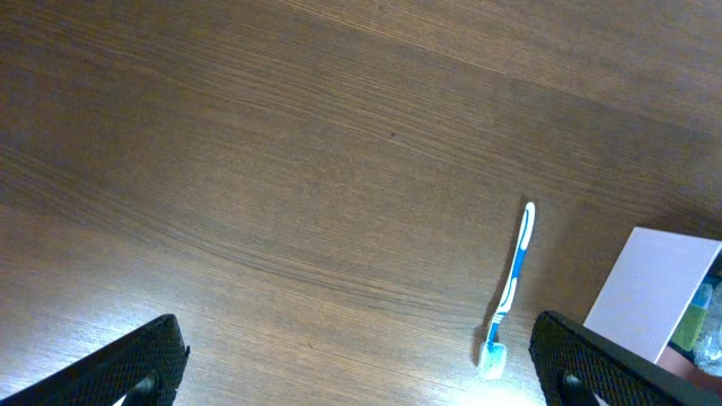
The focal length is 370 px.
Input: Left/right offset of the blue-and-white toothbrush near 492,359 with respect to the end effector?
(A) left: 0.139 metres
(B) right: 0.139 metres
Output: (B)
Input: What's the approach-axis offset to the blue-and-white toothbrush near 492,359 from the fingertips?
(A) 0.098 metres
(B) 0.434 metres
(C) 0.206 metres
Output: (C)
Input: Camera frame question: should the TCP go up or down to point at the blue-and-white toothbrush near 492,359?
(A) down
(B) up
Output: (A)
